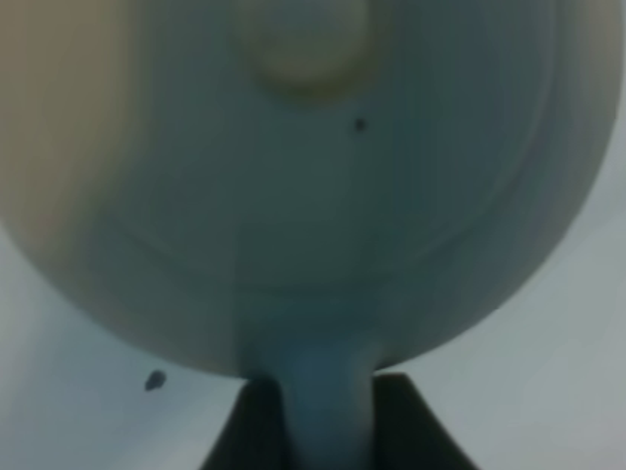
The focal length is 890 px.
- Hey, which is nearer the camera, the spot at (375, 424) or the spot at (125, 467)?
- The closer one is the spot at (375, 424).
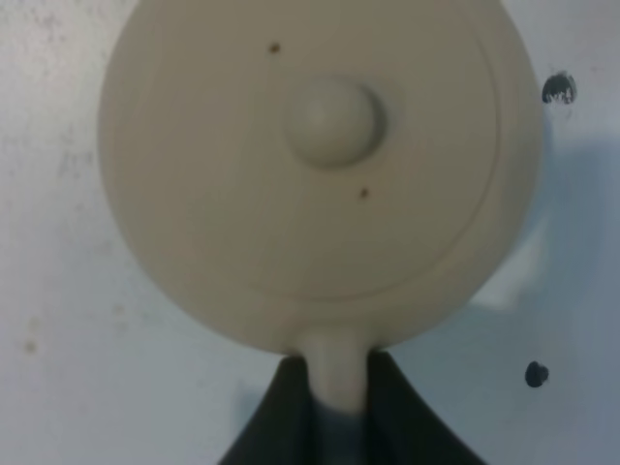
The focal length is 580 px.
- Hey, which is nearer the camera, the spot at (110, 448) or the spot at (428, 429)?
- The closer one is the spot at (428, 429).
